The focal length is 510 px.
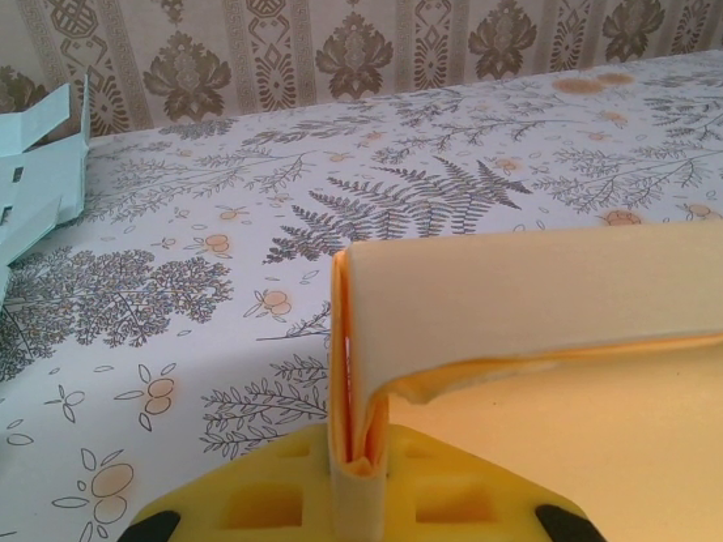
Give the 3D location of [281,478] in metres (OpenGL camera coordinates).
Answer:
(-0.011, -0.029, -0.071)

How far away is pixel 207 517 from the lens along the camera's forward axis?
0.062 metres

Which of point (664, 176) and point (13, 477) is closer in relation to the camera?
point (13, 477)

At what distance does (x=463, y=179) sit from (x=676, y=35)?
0.383 m

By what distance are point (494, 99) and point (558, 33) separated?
0.137 m

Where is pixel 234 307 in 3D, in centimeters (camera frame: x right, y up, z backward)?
(-5.6, -1.6, -22.3)

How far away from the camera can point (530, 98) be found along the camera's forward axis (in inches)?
16.20

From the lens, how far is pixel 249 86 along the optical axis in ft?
1.403

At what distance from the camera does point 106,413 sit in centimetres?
18.0

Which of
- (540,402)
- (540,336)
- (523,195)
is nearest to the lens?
(540,336)

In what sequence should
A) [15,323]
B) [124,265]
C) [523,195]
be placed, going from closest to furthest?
1. [15,323]
2. [124,265]
3. [523,195]

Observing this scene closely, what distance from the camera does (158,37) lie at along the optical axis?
1.264 ft

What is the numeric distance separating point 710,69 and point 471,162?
29.3cm

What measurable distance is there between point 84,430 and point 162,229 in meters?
0.128

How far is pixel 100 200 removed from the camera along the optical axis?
30.2 cm

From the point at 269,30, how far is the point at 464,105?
0.168 metres

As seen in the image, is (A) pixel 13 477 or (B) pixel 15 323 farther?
(B) pixel 15 323

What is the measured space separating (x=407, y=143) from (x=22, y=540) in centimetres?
29.5

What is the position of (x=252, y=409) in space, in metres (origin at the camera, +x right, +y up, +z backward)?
(-0.039, -0.049, -0.180)

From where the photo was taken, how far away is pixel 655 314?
0.207ft

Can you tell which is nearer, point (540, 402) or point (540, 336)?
point (540, 336)

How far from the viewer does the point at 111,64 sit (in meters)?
0.387

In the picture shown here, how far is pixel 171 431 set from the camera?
0.174 m
